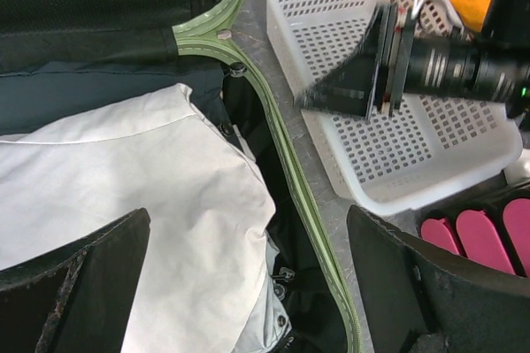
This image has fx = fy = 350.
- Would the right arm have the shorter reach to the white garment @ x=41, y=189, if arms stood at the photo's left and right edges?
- no
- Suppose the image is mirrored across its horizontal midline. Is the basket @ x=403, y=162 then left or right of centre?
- right
